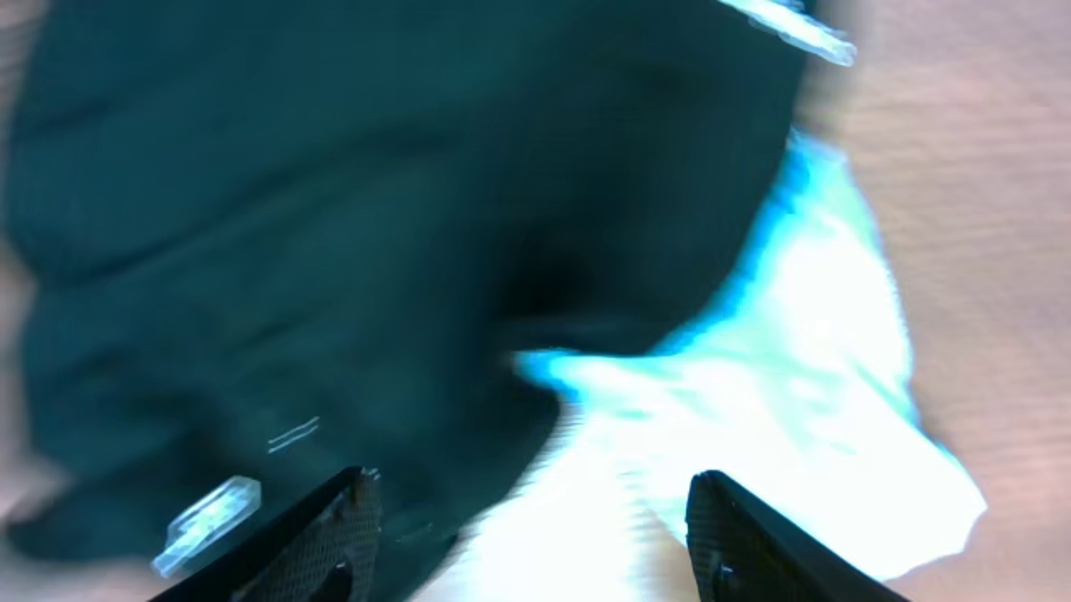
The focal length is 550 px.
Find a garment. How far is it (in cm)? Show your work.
Position in the image: (355, 194)
Edges: (37, 280), (722, 280)
Apparent span = 722 − 37 = 685 px
Physical span ≈ 32.9 cm
Depth = focal length × physical span / apparent span = 550 × 32.9 / 685 = 26.4 cm
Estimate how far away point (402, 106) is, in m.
0.239
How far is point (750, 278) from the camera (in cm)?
26.1
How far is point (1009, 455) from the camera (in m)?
0.301
